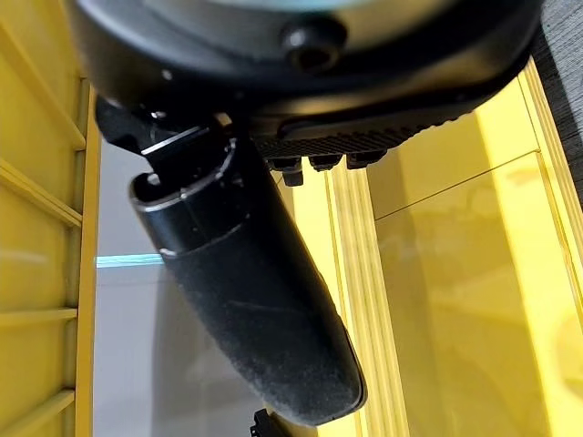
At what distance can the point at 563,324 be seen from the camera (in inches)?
15.48

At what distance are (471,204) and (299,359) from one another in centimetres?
53.8

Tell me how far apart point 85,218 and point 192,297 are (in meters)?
0.584

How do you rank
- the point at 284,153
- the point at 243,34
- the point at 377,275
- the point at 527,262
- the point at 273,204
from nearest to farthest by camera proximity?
1. the point at 243,34
2. the point at 273,204
3. the point at 284,153
4. the point at 377,275
5. the point at 527,262

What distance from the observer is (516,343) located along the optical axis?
0.435m

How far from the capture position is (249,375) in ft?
0.240

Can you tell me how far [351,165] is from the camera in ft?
0.429

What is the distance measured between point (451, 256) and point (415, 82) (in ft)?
1.824

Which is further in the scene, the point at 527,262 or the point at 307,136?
the point at 527,262

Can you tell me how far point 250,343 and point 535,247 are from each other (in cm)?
52.4

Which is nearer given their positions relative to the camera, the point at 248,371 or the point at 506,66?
the point at 506,66

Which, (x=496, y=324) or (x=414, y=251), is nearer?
(x=496, y=324)

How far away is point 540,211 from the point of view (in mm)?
414

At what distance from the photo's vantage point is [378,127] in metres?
0.066

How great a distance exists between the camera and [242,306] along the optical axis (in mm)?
63

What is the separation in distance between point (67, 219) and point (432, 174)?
692 millimetres

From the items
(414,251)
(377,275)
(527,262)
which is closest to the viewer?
(377,275)

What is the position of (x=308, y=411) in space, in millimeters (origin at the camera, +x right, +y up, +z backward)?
(5, -53, -80)

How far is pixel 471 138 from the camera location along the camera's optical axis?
1.641 ft

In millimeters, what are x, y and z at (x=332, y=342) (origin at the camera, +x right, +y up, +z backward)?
(11, -31, -74)

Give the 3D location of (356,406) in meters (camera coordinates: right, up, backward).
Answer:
(0.021, -0.056, -0.087)

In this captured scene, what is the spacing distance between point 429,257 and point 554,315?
20.4 cm

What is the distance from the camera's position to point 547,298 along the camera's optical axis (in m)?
0.409
